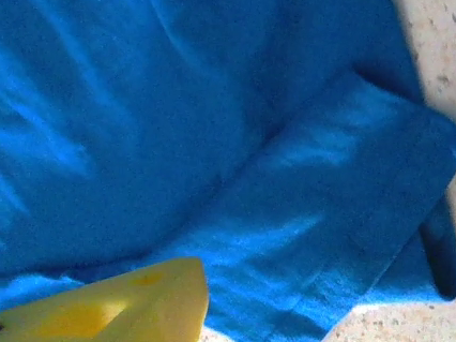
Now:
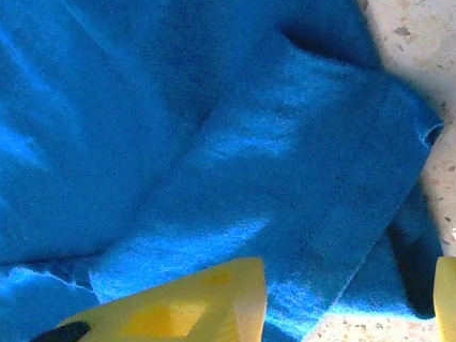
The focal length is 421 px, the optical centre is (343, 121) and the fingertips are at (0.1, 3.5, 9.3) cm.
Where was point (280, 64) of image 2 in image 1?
[351, 94]
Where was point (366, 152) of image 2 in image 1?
[409, 165]
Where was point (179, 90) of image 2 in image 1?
[255, 109]
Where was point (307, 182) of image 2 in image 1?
[359, 187]
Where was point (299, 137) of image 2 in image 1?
[357, 151]
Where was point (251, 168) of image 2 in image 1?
[312, 174]
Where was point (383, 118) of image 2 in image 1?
[424, 140]
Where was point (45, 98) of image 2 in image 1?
[107, 111]
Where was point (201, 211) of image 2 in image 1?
[263, 209]
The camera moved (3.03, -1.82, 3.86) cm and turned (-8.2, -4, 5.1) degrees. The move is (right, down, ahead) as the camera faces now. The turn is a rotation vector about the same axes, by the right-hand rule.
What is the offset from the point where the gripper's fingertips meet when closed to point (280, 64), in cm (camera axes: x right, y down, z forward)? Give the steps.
Match in image 1: (351, 94)
Lens distortion: small
Without the rotation = (351, 94) rotated by (8.2, 4, -5.1) degrees = (376, 30)
Parallax in x = 376 - 280 = 96 px
Pixels from centre = 376 - 343 = 33 px
Depth = (focal length · move right - pixels from centre · move ahead) / parallax = (421 · 3.03 - 33 · 3.86) / 96 = (1275.63 - 127.38) / 96 = 1148.25 / 96 = 12.0 cm
Right of the camera = (x - centre x) · depth / focal length = (280 - 343) · 12.0 / 421 = -1.8 cm
Down from the camera = (y - centre y) · depth / focal length = (64 - 121) · 12.0 / 421 = -1.6 cm
From the fingertips = (right, down, depth) - fingertips = (-1.8, -1.6, 12.0) - (0.1, 3.5, 9.3) = (-1.9, -5.1, 2.7) cm
Would closing now pinch that exact spot? no
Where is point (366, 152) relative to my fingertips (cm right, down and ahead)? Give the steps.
Match in image 1: (409, 165)
Lens distortion: small
Without the rotation = (409, 165) rotated by (8.2, 4, -5.1) degrees = (440, 97)
Parallax in x = 440 - 366 = 74 px
Pixels from centre = 440 - 343 = 97 px
Depth = (focal length · move right - pixels from centre · move ahead) / parallax = (421 · 3.03 - 97 · 3.86) / 74 = (1275.63 - 374.42) / 74 = 901.21 / 74 = 12.2 cm
Right of the camera = (x - centre x) · depth / focal length = (366 - 343) · 12.2 / 421 = 0.7 cm
Down from the camera = (y - centre y) · depth / focal length = (152 - 121) · 12.2 / 421 = 0.9 cm
From the fingertips = (right, down, depth) - fingertips = (0.7, 0.9, 12.2) - (0.1, 3.5, 9.3) = (0.6, -2.6, 2.9) cm
Would closing now pinch that exact spot? no
